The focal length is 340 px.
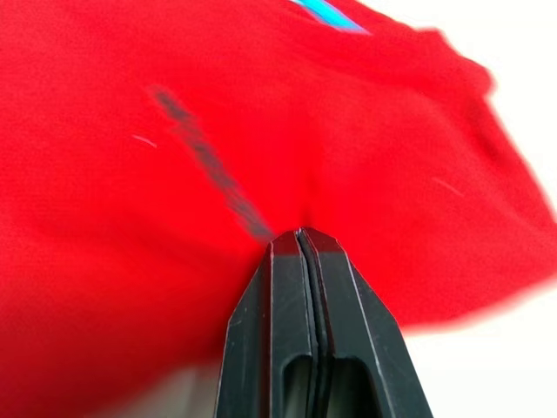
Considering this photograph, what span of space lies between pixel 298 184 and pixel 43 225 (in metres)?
0.07

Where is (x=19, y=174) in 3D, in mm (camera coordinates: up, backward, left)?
(8, -84, 65)

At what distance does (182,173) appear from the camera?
9.7 cm

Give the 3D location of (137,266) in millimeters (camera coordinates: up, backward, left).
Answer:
(-15, -83, 35)

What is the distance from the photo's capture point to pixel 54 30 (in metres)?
0.11

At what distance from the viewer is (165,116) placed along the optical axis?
0.10 meters

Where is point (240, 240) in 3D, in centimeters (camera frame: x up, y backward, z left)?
(-0.9, -9.1, 1.0)

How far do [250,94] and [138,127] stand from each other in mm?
38

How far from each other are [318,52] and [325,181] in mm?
62

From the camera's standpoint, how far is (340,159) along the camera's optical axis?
10.8 cm

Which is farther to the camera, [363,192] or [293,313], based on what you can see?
[363,192]

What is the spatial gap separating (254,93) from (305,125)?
21 millimetres

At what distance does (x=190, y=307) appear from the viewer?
82 millimetres

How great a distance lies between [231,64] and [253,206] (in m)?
0.06

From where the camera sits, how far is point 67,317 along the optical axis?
7.4 cm

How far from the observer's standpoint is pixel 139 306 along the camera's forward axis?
0.259 feet

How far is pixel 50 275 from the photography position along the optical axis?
0.250 feet

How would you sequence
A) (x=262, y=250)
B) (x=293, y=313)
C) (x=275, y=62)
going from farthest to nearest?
1. (x=275, y=62)
2. (x=262, y=250)
3. (x=293, y=313)

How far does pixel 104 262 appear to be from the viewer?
8.1 cm

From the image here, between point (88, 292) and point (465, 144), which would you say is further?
point (465, 144)

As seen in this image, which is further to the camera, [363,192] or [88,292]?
[363,192]

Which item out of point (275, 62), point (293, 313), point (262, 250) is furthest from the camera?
point (275, 62)

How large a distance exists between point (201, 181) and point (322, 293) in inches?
1.98
